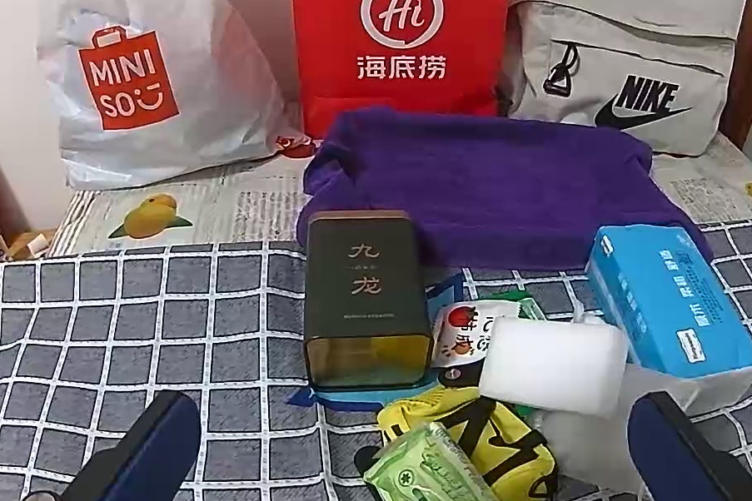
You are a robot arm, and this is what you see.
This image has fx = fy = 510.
Would the white Miniso bag at <162, 86> fit inside a box that only just holds the white foam block at <541, 364>?
=> No.
If the white Miniso bag at <162, 86> rested centered on top of the white foam block at <541, 364>, would it hide the white foam block at <541, 364> from a camera looking straight down?
=> Yes.
